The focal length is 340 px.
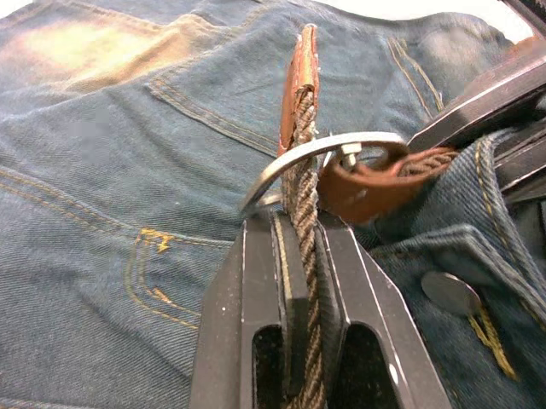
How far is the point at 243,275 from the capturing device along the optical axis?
2.54 inches

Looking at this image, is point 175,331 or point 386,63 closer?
point 175,331

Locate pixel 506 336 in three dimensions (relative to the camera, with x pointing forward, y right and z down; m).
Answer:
(0.084, 0.060, 0.034)

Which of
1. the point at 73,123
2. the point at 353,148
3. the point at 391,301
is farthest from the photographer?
the point at 73,123

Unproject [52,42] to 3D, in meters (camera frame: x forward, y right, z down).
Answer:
(0.303, -0.199, -0.146)

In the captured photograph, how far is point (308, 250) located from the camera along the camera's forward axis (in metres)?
0.071

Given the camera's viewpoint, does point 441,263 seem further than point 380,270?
Yes

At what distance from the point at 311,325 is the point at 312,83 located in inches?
2.23

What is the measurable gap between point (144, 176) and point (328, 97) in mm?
131

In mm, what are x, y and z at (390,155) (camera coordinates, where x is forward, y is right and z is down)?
(98, 35, -14)

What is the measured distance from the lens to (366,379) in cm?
5.8

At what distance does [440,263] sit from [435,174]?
2.5cm

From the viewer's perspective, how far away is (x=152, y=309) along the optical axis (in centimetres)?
13.9

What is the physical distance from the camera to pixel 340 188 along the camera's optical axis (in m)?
0.092

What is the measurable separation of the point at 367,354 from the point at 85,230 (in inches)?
5.93

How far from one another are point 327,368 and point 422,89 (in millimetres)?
211

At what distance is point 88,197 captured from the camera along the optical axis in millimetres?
174

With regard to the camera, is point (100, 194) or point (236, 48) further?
point (236, 48)

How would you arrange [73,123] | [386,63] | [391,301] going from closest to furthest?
[391,301], [73,123], [386,63]

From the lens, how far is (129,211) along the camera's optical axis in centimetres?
17.1

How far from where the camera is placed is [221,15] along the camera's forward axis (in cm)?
29.2

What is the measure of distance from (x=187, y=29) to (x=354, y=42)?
0.454 feet

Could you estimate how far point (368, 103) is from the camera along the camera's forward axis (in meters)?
0.224
